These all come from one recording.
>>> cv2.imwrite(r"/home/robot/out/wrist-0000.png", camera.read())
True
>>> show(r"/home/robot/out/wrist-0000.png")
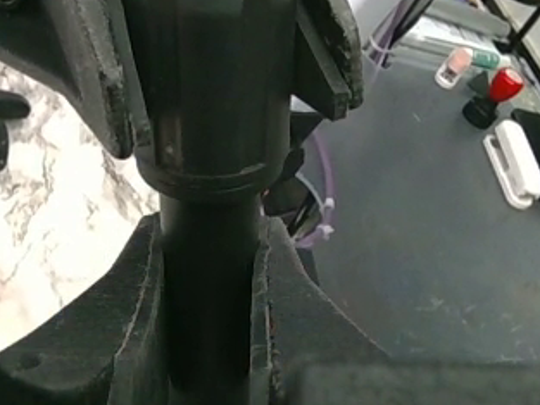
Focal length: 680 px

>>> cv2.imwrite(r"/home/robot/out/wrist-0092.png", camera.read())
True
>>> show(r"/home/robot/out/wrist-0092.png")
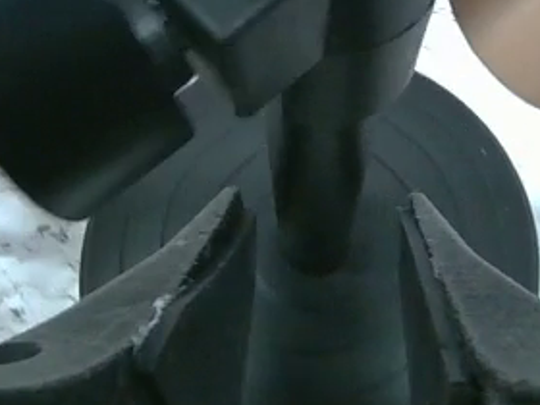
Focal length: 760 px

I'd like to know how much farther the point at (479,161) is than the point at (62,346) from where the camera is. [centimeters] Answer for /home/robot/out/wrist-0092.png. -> 10.7
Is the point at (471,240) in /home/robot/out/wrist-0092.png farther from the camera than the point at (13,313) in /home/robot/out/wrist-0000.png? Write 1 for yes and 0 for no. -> 0
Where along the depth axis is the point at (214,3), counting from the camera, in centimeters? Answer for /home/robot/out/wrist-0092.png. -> 7.2
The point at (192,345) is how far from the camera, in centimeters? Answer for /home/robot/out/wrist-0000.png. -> 11.8
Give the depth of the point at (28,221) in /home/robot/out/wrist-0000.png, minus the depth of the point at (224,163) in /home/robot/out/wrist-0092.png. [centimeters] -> 30.4
